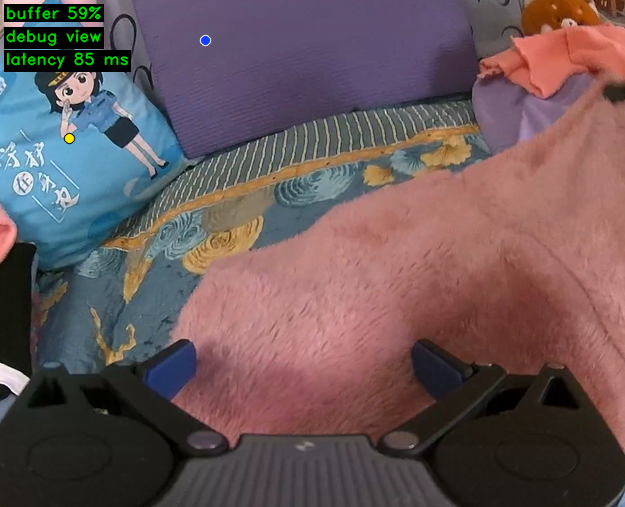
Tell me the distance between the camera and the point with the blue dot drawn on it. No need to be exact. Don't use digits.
Thirty-eight centimetres

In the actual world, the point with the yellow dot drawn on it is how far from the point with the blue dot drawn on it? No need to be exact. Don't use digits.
Twenty-three centimetres

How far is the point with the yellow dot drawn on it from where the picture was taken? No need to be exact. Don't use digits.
Thirty-four centimetres

